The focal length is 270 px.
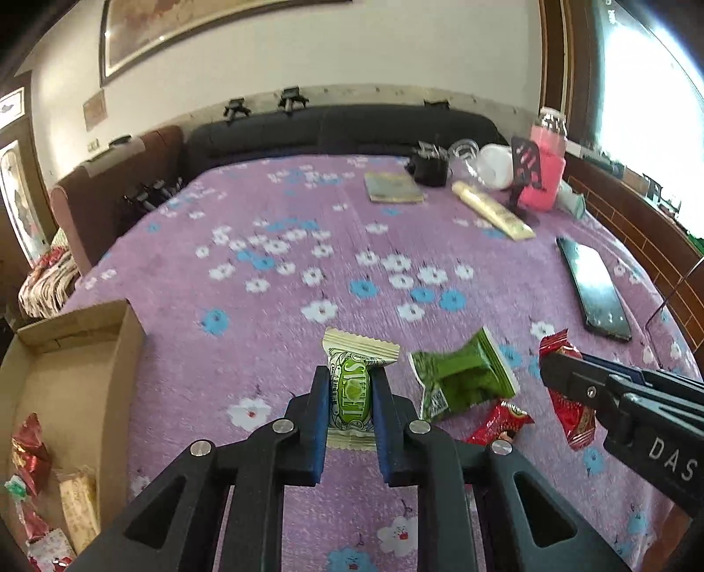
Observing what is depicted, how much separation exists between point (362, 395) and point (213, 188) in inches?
19.27

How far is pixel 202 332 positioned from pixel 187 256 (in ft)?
0.42

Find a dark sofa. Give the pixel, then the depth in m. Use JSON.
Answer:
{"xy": [334, 127], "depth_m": 1.151}

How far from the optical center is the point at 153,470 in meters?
0.11

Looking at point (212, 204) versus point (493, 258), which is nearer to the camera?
point (493, 258)

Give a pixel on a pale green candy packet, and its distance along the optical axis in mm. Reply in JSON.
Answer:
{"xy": [352, 387], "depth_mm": 106}

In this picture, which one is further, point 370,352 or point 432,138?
point 432,138

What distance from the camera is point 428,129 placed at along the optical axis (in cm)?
114.8

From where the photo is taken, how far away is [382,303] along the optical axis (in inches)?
8.31

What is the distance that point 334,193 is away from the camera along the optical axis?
37.8 cm

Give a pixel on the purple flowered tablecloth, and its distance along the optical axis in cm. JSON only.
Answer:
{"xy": [307, 246], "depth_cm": 27.0}

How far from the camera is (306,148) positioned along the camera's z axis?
1.20 m

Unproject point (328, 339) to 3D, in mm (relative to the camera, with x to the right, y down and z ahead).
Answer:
(-9, 17, 123)

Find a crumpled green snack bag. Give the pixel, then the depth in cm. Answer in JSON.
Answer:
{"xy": [462, 379], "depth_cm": 13.6}

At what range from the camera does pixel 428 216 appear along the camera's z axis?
32.3 centimetres

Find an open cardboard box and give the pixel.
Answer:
(65,395)

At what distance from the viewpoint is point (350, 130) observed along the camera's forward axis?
115.9 cm

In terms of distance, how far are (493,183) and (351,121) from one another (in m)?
1.05

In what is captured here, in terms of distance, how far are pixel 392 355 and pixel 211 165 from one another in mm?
1578

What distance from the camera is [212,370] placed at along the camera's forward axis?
16.7 cm

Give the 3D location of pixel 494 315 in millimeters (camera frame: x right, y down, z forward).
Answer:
(121, 10, 200)

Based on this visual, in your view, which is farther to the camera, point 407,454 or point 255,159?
point 255,159
